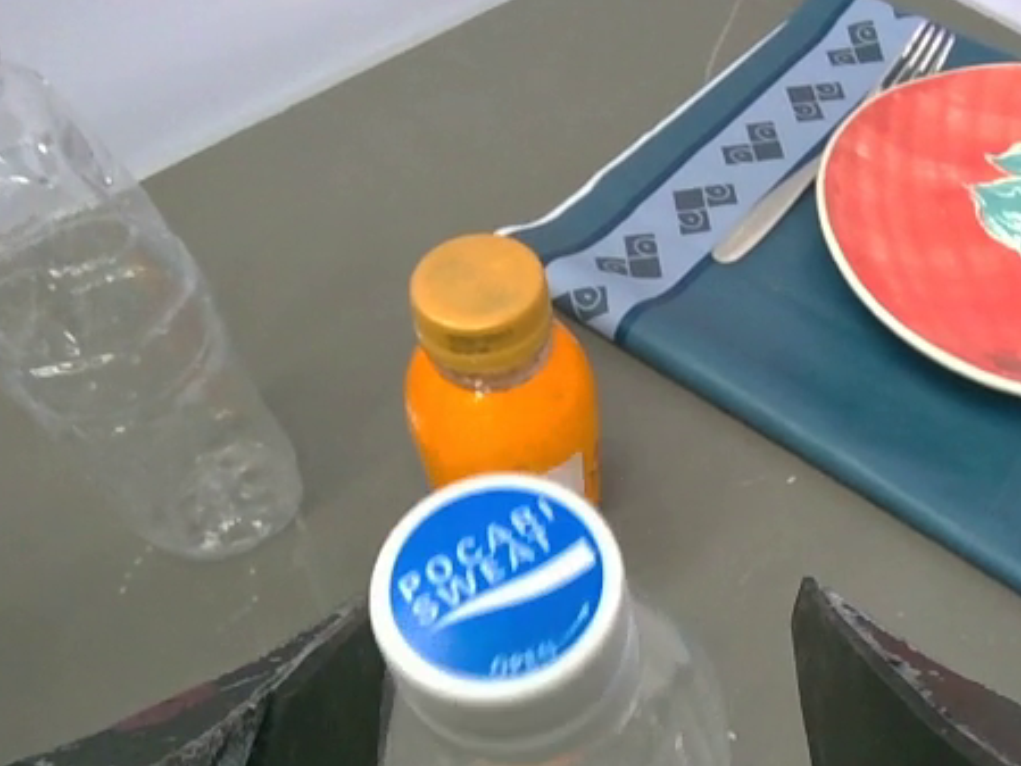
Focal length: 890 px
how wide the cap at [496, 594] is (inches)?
1.1in
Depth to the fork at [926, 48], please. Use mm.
496mm
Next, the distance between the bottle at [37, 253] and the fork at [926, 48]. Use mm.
462mm
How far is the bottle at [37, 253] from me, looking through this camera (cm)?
21.6cm
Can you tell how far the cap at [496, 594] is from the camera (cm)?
10.3cm
